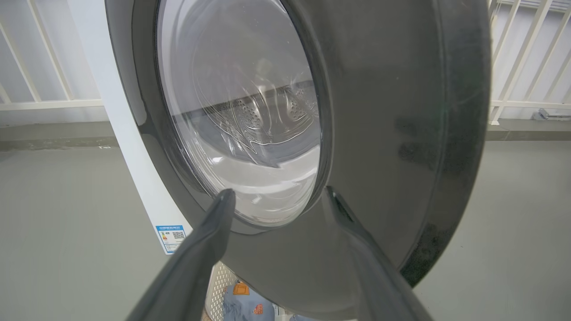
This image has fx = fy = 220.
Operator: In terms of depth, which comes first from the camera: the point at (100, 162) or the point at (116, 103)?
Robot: The point at (116, 103) is closest.
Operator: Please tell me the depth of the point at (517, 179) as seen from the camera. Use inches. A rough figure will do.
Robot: 37 inches or so.
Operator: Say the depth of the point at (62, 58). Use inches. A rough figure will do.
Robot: Looks like 41 inches.
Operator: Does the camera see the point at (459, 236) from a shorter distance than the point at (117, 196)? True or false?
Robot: true
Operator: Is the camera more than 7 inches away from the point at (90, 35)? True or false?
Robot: true
